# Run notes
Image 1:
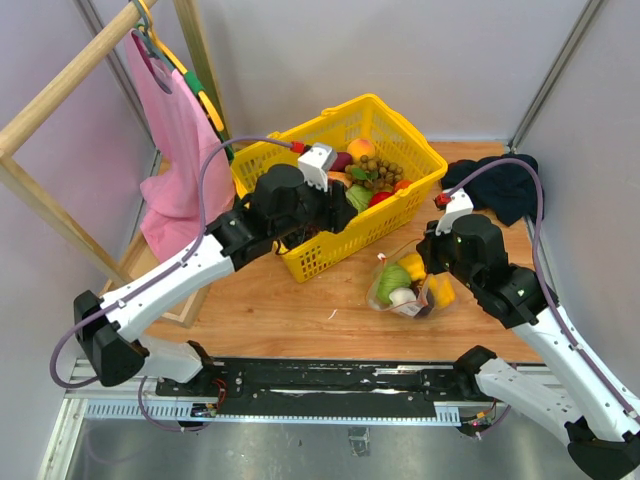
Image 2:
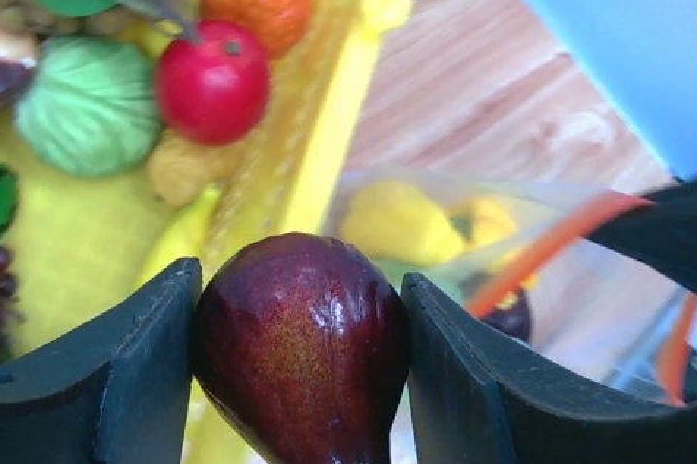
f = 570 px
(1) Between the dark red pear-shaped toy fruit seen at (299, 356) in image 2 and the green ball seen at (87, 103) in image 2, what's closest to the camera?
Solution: The dark red pear-shaped toy fruit
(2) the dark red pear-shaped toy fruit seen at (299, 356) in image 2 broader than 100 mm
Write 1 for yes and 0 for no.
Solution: 0
